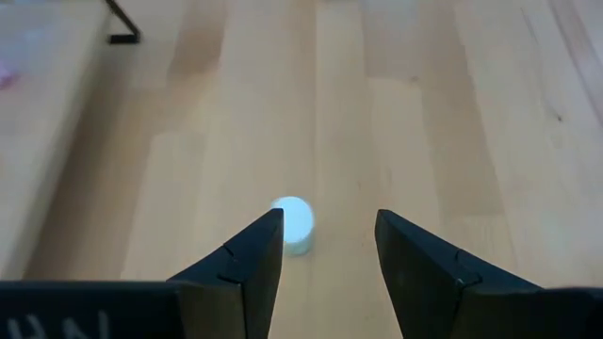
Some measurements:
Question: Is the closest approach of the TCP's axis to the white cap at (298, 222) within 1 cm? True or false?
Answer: False

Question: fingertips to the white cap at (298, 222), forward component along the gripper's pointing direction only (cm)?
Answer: About 5.0 cm, forward only.

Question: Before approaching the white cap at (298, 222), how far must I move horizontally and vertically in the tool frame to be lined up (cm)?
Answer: The gripper should go 1.4 cm to the left and 2.7 cm down.

